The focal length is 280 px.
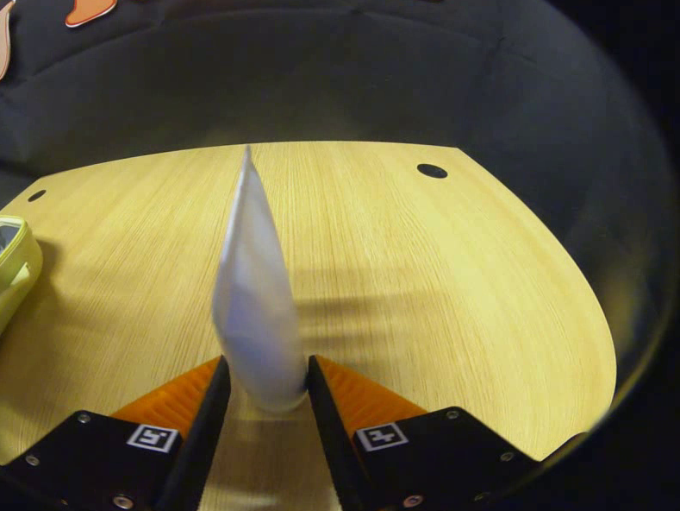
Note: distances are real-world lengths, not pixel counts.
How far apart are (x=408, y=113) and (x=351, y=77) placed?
13.9 cm

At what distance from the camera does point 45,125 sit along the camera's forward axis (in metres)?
0.269

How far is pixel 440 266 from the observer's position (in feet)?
0.931

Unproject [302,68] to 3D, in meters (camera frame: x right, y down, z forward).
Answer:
(-0.038, -0.352, 0.361)

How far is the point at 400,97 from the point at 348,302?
0.436 m

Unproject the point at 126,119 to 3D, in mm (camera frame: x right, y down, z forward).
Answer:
(-395, -307, 353)

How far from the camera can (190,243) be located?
26.5 cm

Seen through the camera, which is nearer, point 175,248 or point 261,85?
point 175,248

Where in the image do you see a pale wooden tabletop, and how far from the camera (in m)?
[400,287], 0.257 m

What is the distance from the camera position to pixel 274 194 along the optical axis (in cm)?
35.2

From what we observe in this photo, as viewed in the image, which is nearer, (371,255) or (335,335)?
(335,335)

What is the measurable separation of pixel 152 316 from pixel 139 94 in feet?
1.515

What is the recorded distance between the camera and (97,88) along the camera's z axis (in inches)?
10.60

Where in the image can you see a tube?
(253, 293)

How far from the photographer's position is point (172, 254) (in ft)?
0.820

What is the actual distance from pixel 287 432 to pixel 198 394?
0.083 m

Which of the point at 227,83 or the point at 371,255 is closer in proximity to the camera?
the point at 371,255

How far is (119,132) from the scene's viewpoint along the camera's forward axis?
37.0 cm

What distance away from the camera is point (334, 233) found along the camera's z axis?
30.6 centimetres
